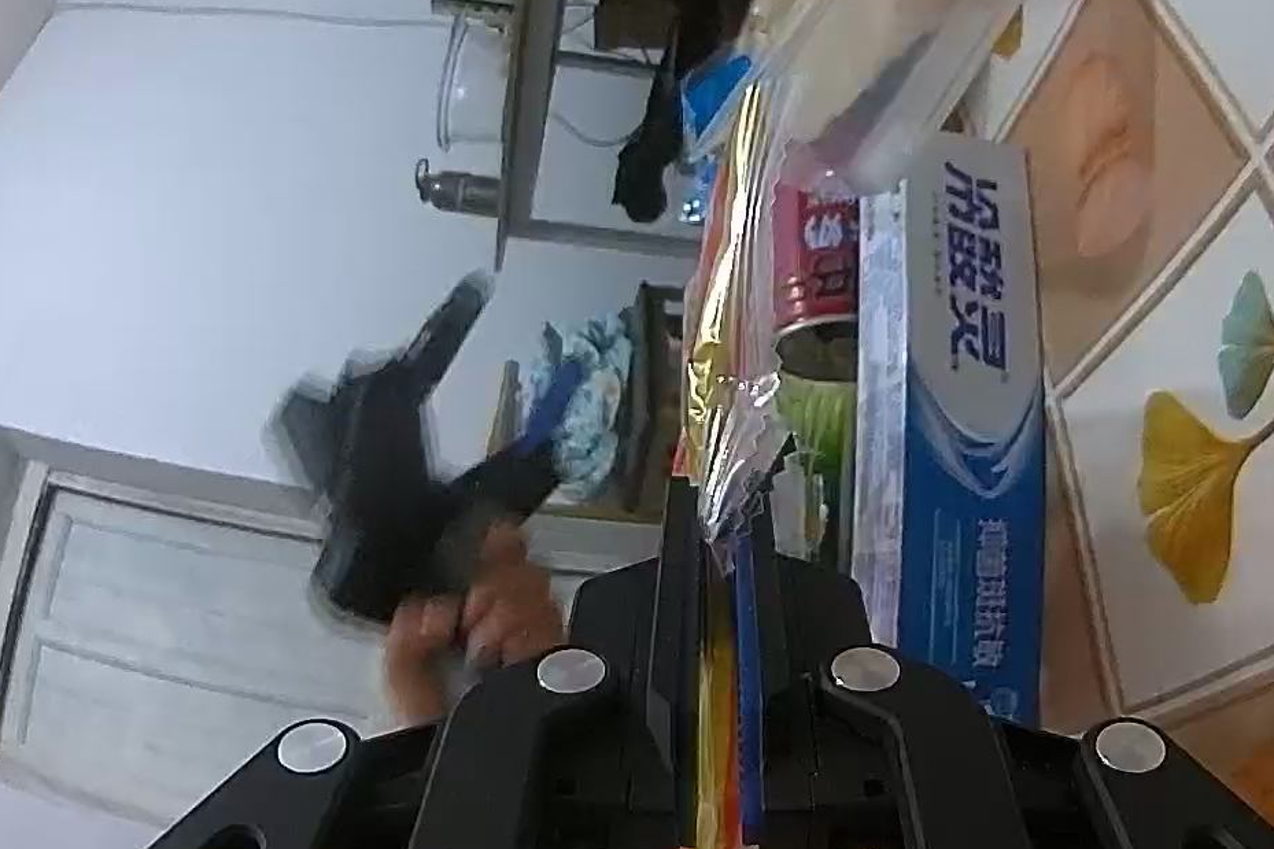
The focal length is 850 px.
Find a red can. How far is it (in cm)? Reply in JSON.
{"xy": [815, 231], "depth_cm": 30.8}
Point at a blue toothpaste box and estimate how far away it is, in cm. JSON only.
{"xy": [952, 428], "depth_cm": 23.2}
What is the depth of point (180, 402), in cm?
174.9
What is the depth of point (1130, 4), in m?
0.205
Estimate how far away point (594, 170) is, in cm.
207.2
